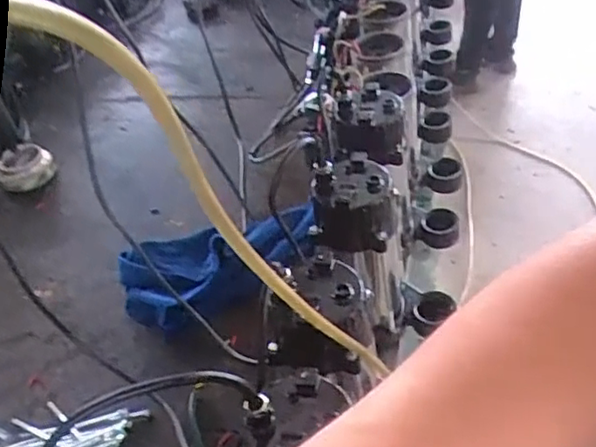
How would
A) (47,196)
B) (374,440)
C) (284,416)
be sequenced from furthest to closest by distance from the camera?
(47,196), (284,416), (374,440)

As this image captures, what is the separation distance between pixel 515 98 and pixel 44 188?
206.9 centimetres

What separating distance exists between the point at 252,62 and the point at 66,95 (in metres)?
0.40

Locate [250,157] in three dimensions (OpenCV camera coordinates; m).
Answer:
(-0.085, -0.118, 1.140)

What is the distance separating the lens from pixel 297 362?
23.35 inches

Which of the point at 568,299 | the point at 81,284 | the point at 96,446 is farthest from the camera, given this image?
the point at 81,284

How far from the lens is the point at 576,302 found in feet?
0.99

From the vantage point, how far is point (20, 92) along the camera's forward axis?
1.36 m

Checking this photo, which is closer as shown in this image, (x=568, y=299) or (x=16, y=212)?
(x=568, y=299)

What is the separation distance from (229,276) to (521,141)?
6.163ft

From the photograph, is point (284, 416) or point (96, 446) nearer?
point (284, 416)

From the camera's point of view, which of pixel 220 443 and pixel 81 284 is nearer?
pixel 220 443

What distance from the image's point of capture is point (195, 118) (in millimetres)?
1296

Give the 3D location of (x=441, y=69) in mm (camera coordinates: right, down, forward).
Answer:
(308, -329, 1344)

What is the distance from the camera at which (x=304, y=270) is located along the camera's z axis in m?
0.59

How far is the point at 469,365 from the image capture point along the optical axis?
29.5 cm

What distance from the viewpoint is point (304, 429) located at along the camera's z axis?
18.44 inches

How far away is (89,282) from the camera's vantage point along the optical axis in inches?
40.53

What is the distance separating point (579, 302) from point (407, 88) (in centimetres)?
65.8

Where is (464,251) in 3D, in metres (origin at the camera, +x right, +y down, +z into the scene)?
(0.532, 0.091, 2.003)

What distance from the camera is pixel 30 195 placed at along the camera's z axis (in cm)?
115.7

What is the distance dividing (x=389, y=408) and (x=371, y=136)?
0.53 m

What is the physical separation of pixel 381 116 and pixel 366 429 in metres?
0.56
